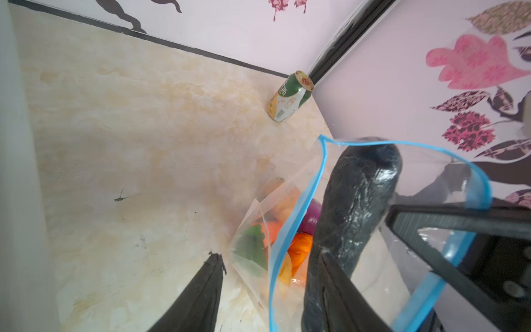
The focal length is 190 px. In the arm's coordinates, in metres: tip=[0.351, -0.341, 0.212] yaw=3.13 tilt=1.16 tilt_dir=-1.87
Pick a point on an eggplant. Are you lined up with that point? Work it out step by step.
Eggplant: at (366, 172)
Where the gripper would land, going straight down: (178, 283)
Error right in the image: about 0.047 m
Error up in the image: about 0.047 m
Image right, in the arm's axes = (cos(yaw), sin(yaw)) = (cos(3.13), sin(3.13)) = (-1.000, 0.012)
Image up, in the arm's axes = (-sin(yaw), cos(yaw)) = (-0.012, -1.000)
Move = error right * image right + error up * image up = 0.047 * (-1.000, 0.012) + 0.047 * (-0.012, -1.000) = (-0.048, -0.046) m
Target = tip + move = (0.351, -0.341) + (-0.048, -0.046) = (0.303, -0.387) m
Length of the move = sqrt((-0.048)^2 + (-0.046)^2) = 0.066 m
Lined up (within 0.02 m)? 0.066 >= 0.02, so no
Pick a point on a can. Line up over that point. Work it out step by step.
Can: at (294, 92)
Where the gripper would land, going straight down: (178, 283)
Error right in the image: about 0.135 m
Error up in the image: about 0.332 m
Image right, in the arm's axes = (cos(yaw), sin(yaw)) = (cos(3.13), sin(3.13)) = (-1.000, 0.012)
Image up, in the arm's axes = (-sin(yaw), cos(yaw)) = (-0.012, -1.000)
Move = error right * image right + error up * image up = 0.135 * (-1.000, 0.012) + 0.332 * (-0.012, -1.000) = (-0.139, -0.330) m
Target = tip + move = (0.351, -0.341) + (-0.139, -0.330) = (0.212, -0.671) m
Length of the move = sqrt((-0.139)^2 + (-0.330)^2) = 0.358 m
Lined up before the move (within 0.02 m)? 0.358 >= 0.02, so no
